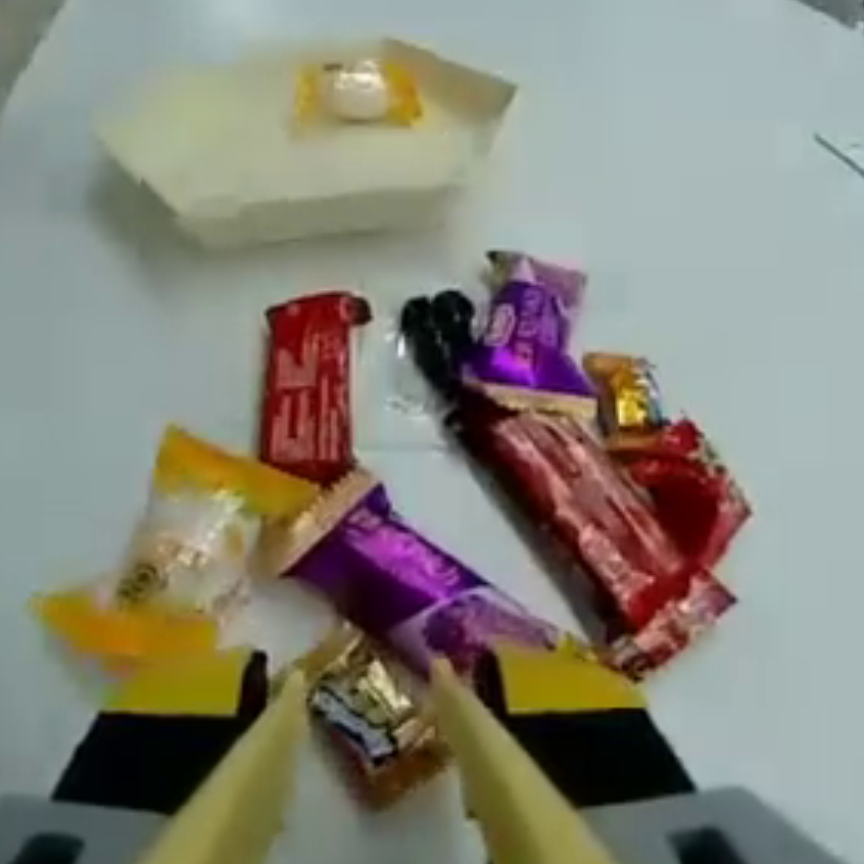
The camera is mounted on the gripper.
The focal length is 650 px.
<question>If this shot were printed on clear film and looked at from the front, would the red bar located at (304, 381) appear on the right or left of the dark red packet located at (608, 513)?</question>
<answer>Left.</answer>
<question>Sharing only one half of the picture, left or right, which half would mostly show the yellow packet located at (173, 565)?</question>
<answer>Left.</answer>
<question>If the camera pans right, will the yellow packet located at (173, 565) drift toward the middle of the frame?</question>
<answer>No.</answer>
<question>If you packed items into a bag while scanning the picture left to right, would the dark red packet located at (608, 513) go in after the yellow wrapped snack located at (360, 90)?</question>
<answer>Yes.</answer>
